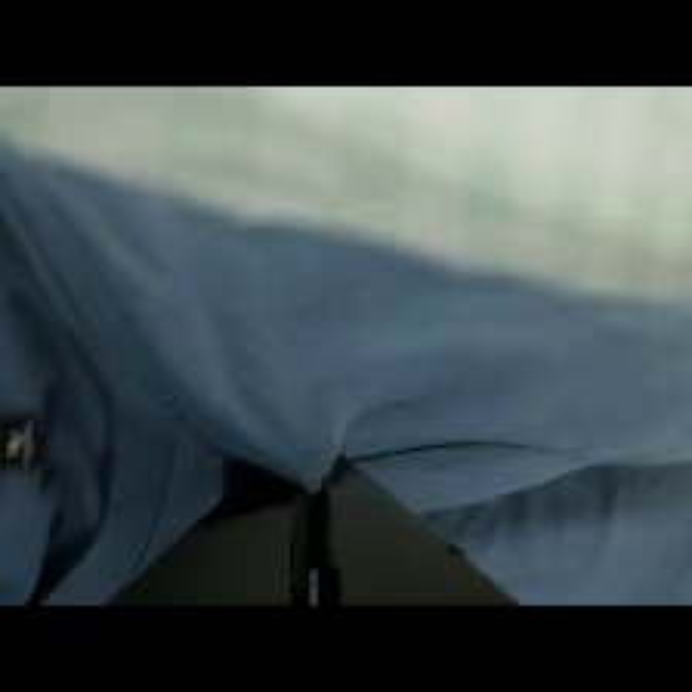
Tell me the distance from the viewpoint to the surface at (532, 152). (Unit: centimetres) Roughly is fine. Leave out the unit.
35
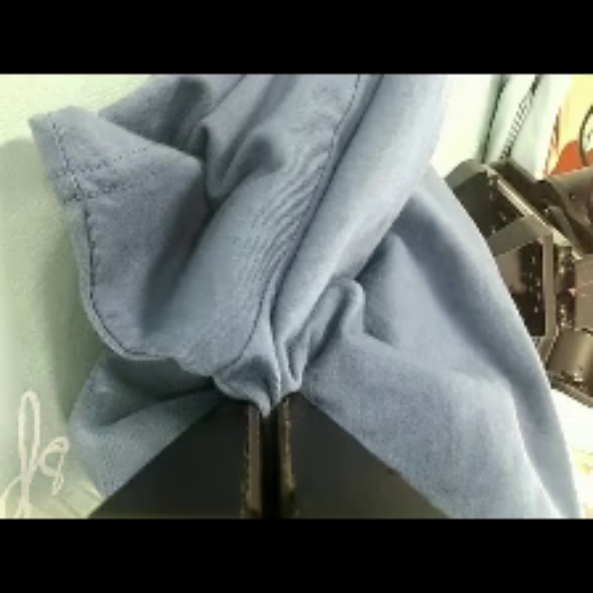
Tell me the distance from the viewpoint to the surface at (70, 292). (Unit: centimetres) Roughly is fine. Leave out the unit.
19
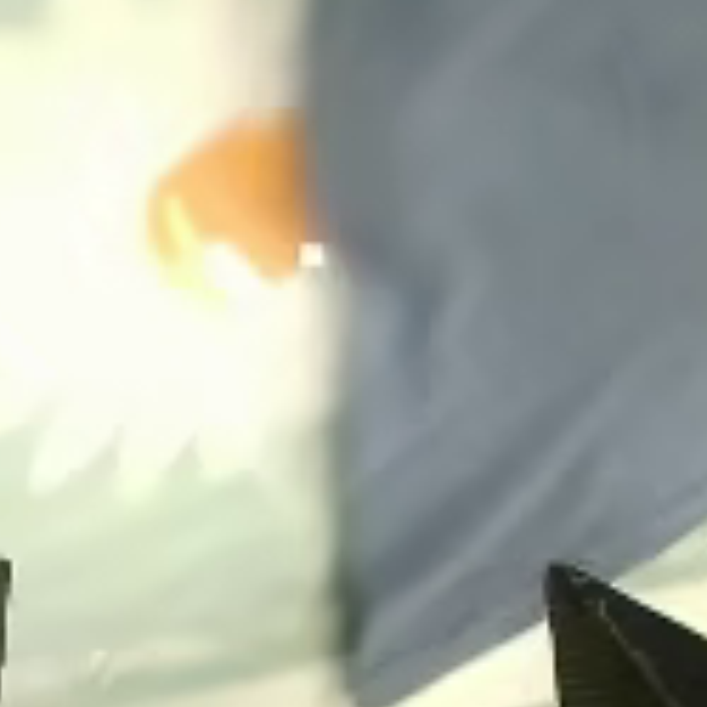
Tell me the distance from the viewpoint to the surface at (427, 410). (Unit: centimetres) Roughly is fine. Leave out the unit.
30
